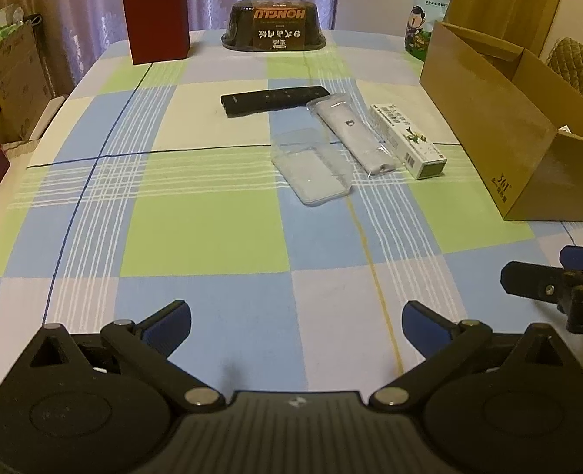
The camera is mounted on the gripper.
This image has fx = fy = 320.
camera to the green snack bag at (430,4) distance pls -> 489 millimeters
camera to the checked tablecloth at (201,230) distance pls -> 287 millimeters
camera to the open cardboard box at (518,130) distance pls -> 275 millimeters
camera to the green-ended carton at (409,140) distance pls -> 352 millimeters
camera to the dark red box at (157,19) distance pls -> 436 millimeters
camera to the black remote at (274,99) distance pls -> 408 millimeters
